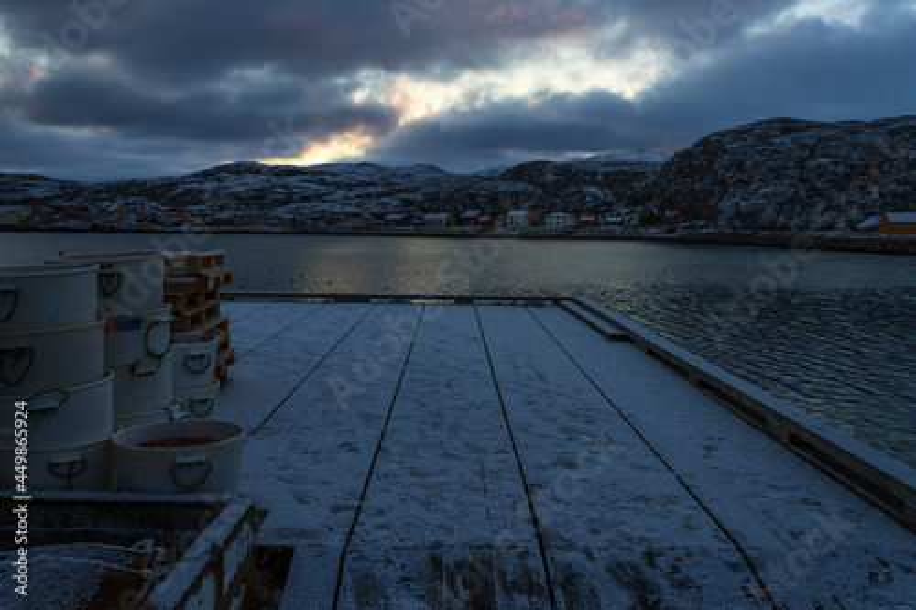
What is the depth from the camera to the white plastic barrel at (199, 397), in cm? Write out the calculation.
Edge pixels: (173, 398), (218, 398)
Actual span parallel to the image plane: about 31.6 cm
Span in pixels = 218 - 173 = 45 px
Focal length: about 610 px
Depth = focal length * actual span / span in pixels = 610 * 31.6 / 45 = 428.4 cm
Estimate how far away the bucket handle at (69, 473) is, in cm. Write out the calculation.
Edge pixels: (47, 468), (87, 468)
Actual span parallel to the image plane: about 18.8 cm
Span in pixels = 87 - 47 = 40 px
Depth = focal length * actual span / span in pixels = 610 * 18.8 / 40 = 286.7 cm
